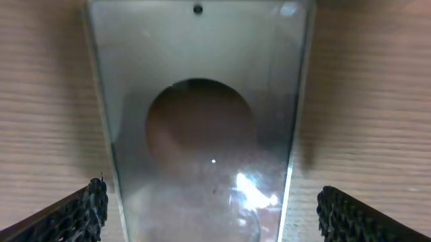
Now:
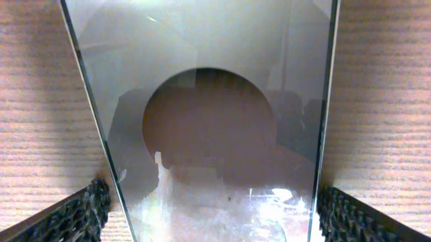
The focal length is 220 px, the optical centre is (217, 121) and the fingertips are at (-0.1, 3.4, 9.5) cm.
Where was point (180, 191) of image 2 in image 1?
[171, 185]
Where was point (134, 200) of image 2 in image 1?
[131, 190]
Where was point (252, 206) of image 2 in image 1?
[233, 198]
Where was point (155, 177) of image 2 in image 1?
[152, 170]
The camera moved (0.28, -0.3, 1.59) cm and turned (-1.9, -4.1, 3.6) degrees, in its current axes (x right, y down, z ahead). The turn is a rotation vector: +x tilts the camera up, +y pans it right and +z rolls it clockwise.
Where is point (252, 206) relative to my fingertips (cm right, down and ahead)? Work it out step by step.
Match in image 1: (233, 198)
Lens distortion: small
With the camera's turn undone = (233, 198) rotated by (1.9, 4.1, -3.6) degrees = (253, 189)
Parallax in y = 189 - 206 = -17 px
Pixels from centre = 189 - 121 = 68 px
Depth = (focal length * move down - pixels from centre * move ahead) / parallax = (220 * (-0.3) - 68 * 1.59) / (-17) = (-66 - 108.12) / (-17) = -174.12 / (-17) = 10.2 cm
Right of the camera = (x - centre x) * depth / focal length = (252 - 217) * 10.2 / 220 = 1.6 cm
Down from the camera = (y - centre y) * depth / focal length = (206 - 121) * 10.2 / 220 = 3.9 cm
Offset = (right, down, depth) - fingertips = (1.6, 3.9, 10.2) - (-0.1, 3.4, 9.5) = (1.7, 0.5, 0.7) cm
If I closed now, would that point be between the fingertips? yes
